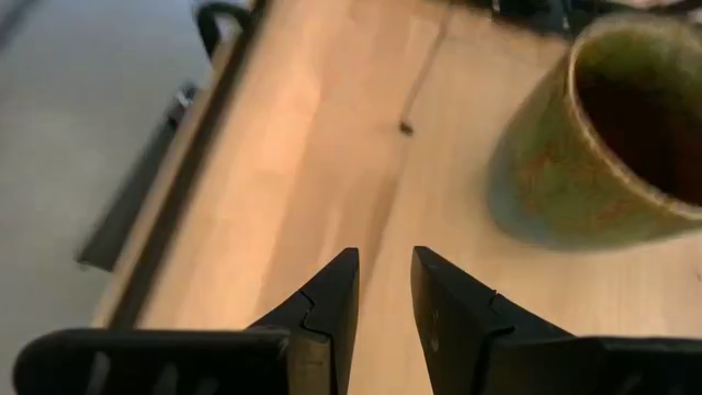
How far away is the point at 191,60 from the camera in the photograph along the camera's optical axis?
1569 millimetres

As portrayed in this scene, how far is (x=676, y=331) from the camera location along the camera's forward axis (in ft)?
1.247

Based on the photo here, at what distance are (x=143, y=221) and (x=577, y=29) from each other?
2.083 feet

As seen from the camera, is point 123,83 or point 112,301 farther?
point 123,83

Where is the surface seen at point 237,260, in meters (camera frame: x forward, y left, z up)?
(0.349, 0.115, -0.058)

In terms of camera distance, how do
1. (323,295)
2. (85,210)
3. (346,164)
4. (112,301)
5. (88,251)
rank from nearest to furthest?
(323,295), (112,301), (346,164), (88,251), (85,210)

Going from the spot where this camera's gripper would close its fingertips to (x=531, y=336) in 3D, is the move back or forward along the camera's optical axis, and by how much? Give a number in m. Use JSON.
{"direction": "back", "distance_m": 0.052}

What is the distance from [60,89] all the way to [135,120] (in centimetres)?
33.7

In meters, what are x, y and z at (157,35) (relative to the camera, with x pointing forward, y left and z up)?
(1.591, 0.890, 0.749)

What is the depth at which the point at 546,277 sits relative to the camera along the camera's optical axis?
1.261 feet

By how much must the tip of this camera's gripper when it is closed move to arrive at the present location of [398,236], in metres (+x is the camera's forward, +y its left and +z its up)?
(0.270, -0.037, -0.018)

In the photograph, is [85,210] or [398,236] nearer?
[398,236]

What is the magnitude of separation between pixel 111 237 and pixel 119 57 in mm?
1238

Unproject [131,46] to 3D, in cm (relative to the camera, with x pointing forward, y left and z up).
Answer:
(155.4, 98.6, 68.4)

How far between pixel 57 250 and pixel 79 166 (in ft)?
1.073

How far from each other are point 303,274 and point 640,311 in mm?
367

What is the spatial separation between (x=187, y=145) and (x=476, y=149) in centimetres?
33.0

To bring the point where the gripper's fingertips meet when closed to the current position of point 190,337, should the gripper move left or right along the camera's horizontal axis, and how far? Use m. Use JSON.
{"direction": "left", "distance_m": 0.026}

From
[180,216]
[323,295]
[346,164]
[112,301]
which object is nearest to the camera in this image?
[323,295]

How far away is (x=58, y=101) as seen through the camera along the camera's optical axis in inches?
56.06

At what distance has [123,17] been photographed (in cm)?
160.3

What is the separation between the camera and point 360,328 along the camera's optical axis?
1.116ft

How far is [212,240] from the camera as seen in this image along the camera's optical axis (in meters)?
0.353

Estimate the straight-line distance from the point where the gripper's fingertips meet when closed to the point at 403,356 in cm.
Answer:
26.3

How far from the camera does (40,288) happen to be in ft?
3.881

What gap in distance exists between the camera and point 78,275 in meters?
1.213

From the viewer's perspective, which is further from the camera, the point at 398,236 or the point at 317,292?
the point at 398,236
